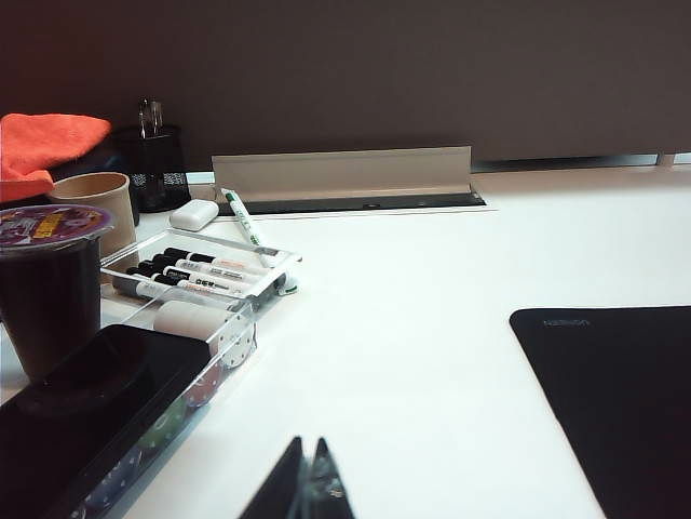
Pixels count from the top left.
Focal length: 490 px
Query: Would the gripper still be short of the dark cup at x=49, y=292 after advancing 5 inches in the direction it points? (Y/N)
Result: Y
Query: Report the distance the black phone at x=86, y=411 lies ahead of the fingertips along the gripper's heading. Report lengths in inches.
Result: The black phone at x=86, y=411 is 4.6 inches ahead.
Query: Find the left/right offset of the dark cup at x=49, y=292 relative to the tips of the gripper. Report lengths in inches.
Result: Around 7.1 inches left.
Query: For the next grasp on the black phone at x=86, y=411, shift left or shift right?
Result: Easy: left.
